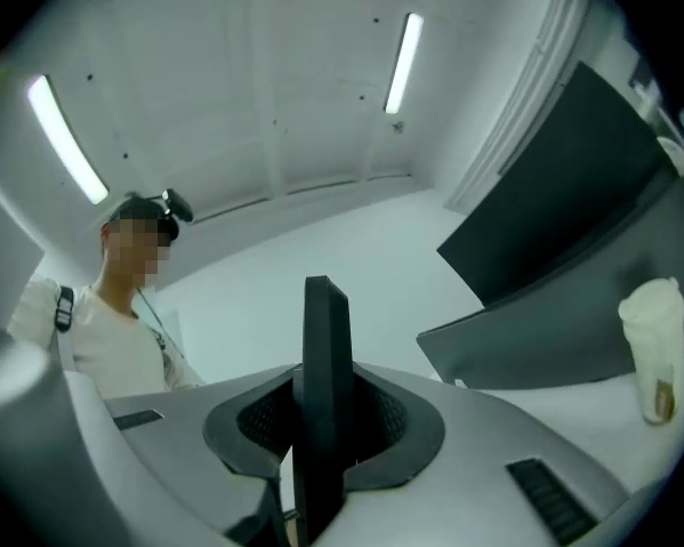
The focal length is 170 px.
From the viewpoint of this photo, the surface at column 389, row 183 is 3.01 m away.
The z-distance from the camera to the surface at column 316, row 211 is 2.33 m.
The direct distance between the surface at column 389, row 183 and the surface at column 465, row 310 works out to 2.52 m.
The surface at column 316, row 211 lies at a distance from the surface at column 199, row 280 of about 1.72 m.
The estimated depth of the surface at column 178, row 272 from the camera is 1.58 m.
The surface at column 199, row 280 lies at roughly 1.56 m from the camera.
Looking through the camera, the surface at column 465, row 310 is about 1.72 m away.
